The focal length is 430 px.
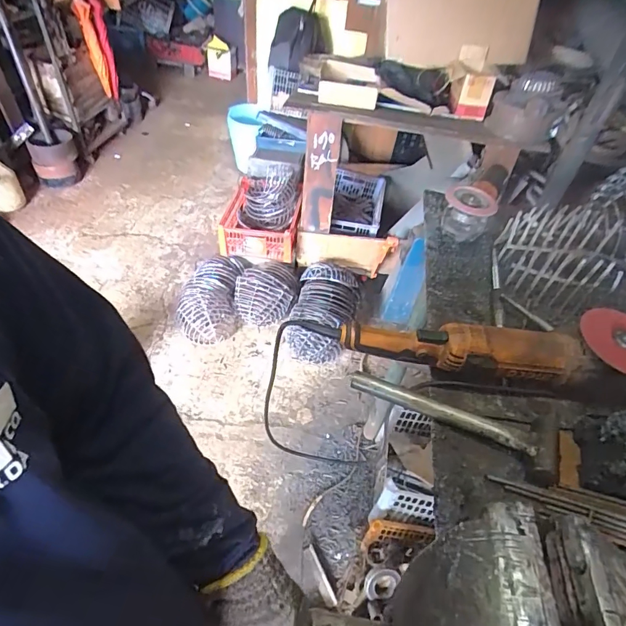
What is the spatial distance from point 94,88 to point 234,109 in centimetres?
74.6

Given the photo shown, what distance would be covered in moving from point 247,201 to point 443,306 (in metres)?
1.443

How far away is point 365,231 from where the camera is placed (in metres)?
1.797

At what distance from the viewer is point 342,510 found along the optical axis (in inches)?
50.56

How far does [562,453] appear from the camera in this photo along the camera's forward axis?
49.4cm

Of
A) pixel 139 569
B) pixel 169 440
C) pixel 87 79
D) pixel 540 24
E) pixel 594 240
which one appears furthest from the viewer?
pixel 87 79

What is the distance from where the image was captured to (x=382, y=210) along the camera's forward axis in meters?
2.170

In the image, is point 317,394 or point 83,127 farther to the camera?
point 83,127

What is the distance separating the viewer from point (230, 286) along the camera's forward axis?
173.9 cm

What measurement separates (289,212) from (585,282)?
4.462 feet

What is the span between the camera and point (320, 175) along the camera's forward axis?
162.7 centimetres

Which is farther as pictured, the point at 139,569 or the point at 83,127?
the point at 83,127

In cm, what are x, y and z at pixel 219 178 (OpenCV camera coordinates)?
(-55.2, -79.1, 249.9)

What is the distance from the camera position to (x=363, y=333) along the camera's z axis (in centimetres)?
52.2

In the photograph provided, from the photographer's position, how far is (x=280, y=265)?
1.825 metres

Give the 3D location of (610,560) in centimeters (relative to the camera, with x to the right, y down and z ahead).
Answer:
(15.8, 13.2, 22.6)

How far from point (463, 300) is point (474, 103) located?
1.116 meters

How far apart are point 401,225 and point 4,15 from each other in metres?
1.990

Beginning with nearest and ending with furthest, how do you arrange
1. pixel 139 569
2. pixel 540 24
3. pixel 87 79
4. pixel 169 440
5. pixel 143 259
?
pixel 139 569
pixel 169 440
pixel 540 24
pixel 143 259
pixel 87 79

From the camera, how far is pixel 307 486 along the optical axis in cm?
133.2

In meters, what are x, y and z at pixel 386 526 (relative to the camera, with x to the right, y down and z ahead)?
(0.195, 0.569, 1.134)

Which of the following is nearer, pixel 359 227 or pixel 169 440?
pixel 169 440

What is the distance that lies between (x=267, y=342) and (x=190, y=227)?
2.920 feet
